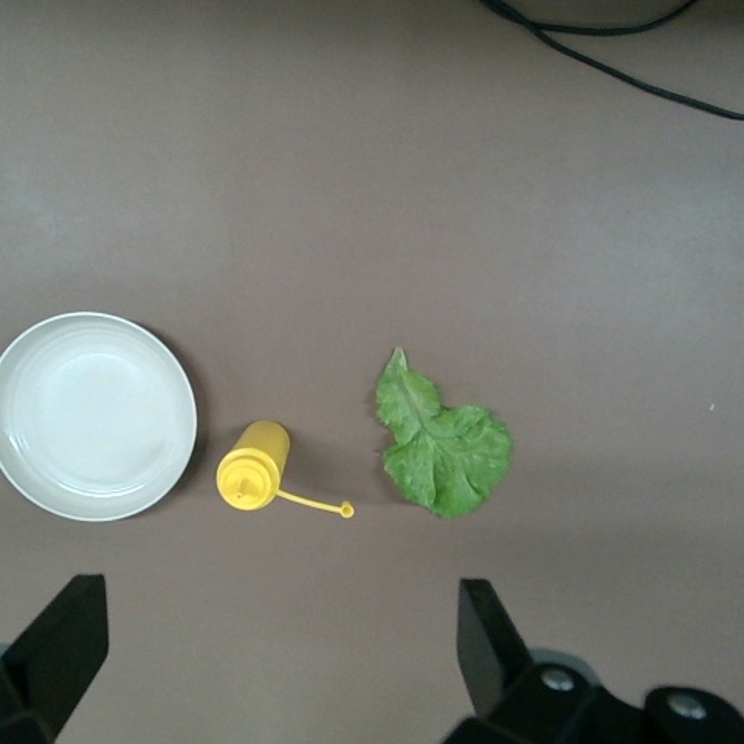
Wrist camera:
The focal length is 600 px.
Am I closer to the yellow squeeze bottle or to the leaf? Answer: the yellow squeeze bottle
